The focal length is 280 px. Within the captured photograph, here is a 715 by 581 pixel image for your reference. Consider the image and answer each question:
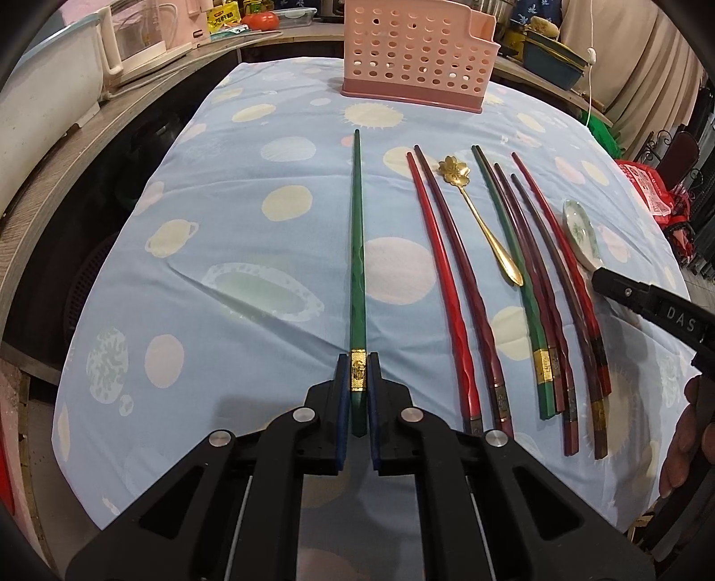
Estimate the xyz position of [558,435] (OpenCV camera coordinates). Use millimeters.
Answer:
(112, 81, 107)

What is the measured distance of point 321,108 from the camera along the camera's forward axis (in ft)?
0.83

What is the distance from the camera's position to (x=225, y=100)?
0.922ft

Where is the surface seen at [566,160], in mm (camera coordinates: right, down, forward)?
(268, -166, 247)

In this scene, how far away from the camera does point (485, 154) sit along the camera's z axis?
8.79 inches

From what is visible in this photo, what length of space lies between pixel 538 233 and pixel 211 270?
231 mm

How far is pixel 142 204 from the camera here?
0.18 m

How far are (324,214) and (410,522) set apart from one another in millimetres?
180

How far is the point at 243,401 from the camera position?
0.376ft

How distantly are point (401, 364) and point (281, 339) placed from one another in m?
0.06

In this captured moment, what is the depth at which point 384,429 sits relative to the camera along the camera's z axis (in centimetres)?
7.0

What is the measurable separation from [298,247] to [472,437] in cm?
13.3

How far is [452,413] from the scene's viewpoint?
4.57 inches

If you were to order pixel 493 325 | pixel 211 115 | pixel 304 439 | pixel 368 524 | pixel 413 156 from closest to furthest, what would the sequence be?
pixel 304 439, pixel 368 524, pixel 493 325, pixel 413 156, pixel 211 115

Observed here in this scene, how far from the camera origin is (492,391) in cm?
12.0

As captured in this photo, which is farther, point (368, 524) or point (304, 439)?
point (368, 524)

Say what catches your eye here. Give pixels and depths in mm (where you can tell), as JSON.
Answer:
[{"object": "counter", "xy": [83, 147]}, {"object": "pink perforated utensil basket", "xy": [415, 48]}, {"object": "green chopstick", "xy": [358, 250], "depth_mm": 156}, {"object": "light blue cloth", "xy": [250, 250], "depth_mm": 156}, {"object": "gold flower-headed spoon", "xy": [481, 219], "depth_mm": 178}]

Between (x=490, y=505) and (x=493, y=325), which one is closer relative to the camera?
(x=490, y=505)
